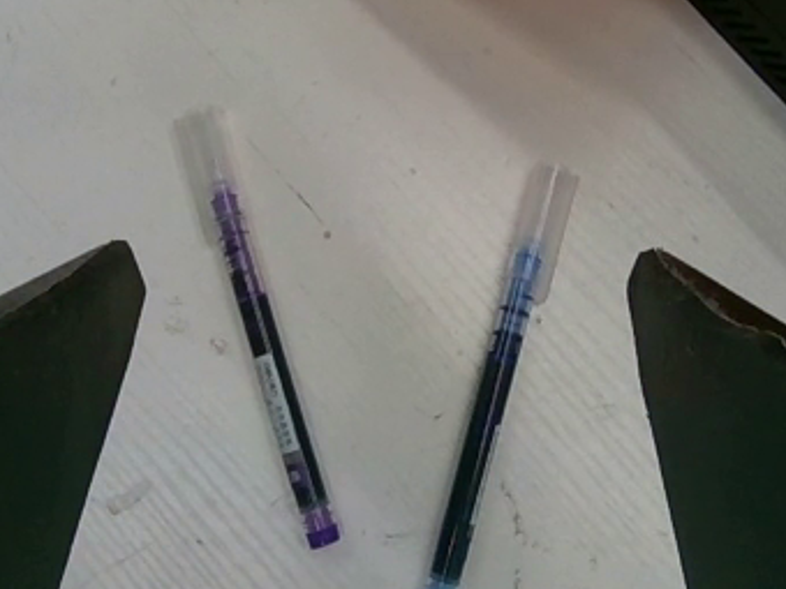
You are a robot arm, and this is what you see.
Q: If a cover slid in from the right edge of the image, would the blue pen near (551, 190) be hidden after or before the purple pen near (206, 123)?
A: Before
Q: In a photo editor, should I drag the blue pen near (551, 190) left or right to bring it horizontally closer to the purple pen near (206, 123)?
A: Left
